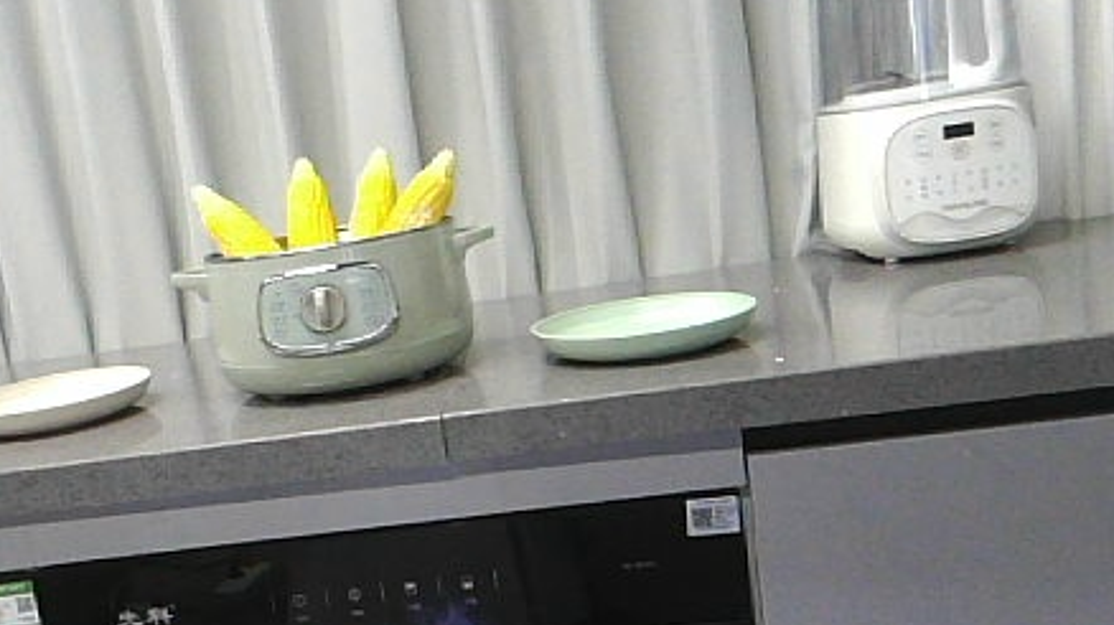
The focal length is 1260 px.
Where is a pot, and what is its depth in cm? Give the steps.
Position in the image: (352, 313)
Opposite edges: (330, 247), (352, 388)
Apparent span = √((352 − 330)² + (388 − 247)²) = 143 px
Physical span ≈ 12.3 cm
Depth = focal length × physical span / apparent span = 1260 × 12.3 / 143 = 108.4 cm
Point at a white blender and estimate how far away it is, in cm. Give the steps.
Position in the image: (929, 161)
Opposite edges: (823, 86), (1018, 66)
Apparent span = √((1018 − 823)² + (86 − 66)²) = 196 px
Physical span ≈ 21.2 cm
Depth = focal length × physical span / apparent span = 1260 × 21.2 / 196 = 136.3 cm
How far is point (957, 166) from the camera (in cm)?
131.4
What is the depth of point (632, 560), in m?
1.02
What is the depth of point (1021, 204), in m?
1.32
